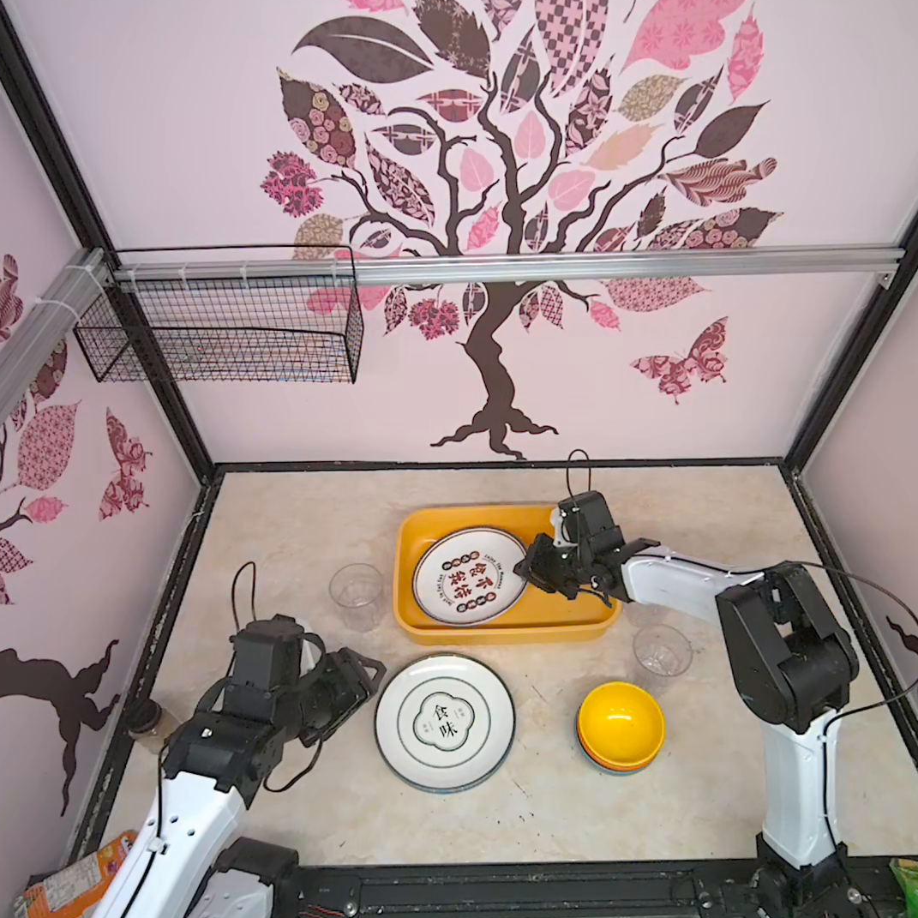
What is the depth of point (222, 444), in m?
1.29
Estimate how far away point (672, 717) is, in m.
0.91
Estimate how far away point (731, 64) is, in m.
0.76
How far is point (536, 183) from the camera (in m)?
0.87
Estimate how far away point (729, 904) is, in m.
0.75
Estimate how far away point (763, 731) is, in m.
0.61
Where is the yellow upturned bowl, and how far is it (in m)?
(621, 728), 0.873 m
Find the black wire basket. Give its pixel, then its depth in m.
(135, 332), 0.988 m
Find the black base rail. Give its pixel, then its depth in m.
(707, 903), 0.755 m
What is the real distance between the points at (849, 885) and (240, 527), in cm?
107.6
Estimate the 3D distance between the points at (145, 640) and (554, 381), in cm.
85.1
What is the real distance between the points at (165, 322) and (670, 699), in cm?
96.7
